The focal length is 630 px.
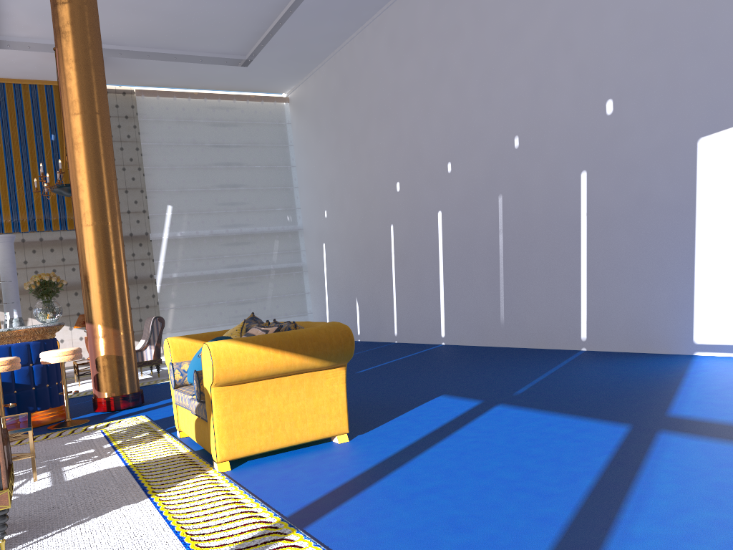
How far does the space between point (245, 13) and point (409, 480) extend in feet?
32.6

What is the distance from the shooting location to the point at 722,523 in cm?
245

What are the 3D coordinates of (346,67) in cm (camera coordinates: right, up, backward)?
(-67, 418, -1241)

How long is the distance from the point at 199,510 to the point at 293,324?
1.51 meters

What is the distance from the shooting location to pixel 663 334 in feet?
22.3

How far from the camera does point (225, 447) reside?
13.3 ft

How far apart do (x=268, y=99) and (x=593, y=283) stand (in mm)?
9817

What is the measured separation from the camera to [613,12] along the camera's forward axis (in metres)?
6.95

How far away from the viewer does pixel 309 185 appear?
14.5m

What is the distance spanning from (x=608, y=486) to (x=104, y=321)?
5889mm

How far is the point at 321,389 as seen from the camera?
436cm

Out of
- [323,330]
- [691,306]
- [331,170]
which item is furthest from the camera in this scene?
[331,170]

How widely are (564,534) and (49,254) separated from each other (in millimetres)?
12463

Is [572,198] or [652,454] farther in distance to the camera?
[572,198]

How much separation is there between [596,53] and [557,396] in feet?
13.7

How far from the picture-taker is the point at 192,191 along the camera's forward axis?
1381 centimetres

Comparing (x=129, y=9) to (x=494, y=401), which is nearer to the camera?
(x=494, y=401)

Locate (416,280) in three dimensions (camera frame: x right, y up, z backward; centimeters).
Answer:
(62, 2, -1094)

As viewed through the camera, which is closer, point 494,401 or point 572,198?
point 494,401

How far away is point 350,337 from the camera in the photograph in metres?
4.32

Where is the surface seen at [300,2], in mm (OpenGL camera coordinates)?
(-1324, 4619, -10508)

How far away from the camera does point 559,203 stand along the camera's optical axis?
790 centimetres

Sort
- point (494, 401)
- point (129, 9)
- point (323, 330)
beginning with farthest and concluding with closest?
point (129, 9) > point (494, 401) > point (323, 330)
